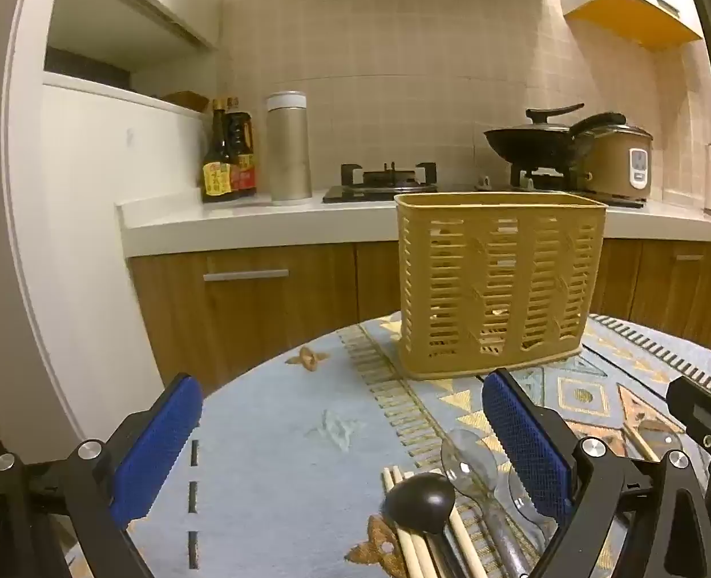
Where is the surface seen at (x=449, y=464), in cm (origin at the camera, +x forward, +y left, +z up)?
(19.9, -6.1, -11.2)

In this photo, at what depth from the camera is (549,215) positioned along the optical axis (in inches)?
9.23

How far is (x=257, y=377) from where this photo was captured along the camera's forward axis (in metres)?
0.302

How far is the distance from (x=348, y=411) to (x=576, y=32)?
147.4cm

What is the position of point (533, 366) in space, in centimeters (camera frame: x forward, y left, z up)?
(28.5, -16.2, -7.1)

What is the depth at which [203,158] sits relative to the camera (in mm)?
853

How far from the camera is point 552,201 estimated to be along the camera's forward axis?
29.5 cm

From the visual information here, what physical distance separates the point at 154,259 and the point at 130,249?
0.050 metres

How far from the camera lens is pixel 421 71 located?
93.7 cm

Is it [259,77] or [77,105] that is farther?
[259,77]

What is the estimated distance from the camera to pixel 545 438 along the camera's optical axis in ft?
0.238

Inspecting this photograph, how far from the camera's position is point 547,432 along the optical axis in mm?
74

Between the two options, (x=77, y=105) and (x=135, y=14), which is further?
(x=135, y=14)

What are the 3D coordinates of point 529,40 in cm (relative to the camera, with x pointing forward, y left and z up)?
(88.4, -61.8, 85.3)

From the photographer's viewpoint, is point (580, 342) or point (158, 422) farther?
point (580, 342)

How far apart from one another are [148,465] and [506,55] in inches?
51.43

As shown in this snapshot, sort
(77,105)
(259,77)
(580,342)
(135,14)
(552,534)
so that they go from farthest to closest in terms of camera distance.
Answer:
1. (259,77)
2. (135,14)
3. (77,105)
4. (580,342)
5. (552,534)

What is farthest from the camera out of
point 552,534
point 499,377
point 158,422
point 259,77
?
point 259,77

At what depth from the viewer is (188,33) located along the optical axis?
2.283ft

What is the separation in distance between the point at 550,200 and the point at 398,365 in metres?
0.216

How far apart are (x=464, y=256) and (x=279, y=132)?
0.437m

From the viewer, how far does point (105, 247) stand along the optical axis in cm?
45.2

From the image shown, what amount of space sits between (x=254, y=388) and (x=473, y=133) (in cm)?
103.9
